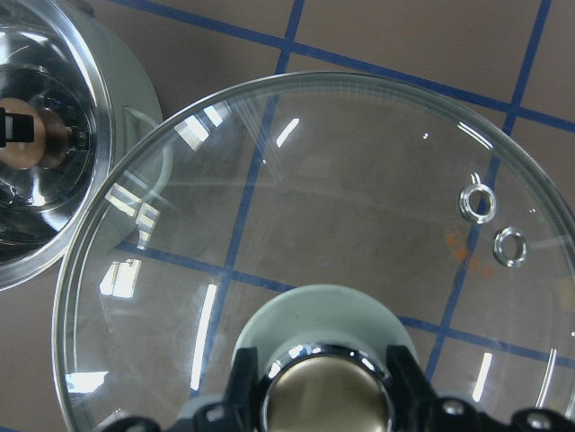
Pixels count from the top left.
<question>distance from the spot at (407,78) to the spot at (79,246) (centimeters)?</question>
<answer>Looks like 33.6 centimeters.</answer>
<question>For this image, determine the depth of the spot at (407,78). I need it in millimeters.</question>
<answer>I'd say 412 millimeters.</answer>
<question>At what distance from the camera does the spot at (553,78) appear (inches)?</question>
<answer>I'd say 16.2 inches.</answer>
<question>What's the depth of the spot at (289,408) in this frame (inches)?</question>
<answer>The spot at (289,408) sits about 5.2 inches away.</answer>
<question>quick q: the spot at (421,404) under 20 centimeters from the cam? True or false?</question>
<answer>true</answer>
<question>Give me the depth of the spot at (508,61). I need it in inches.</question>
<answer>I'd say 16.2 inches.</answer>
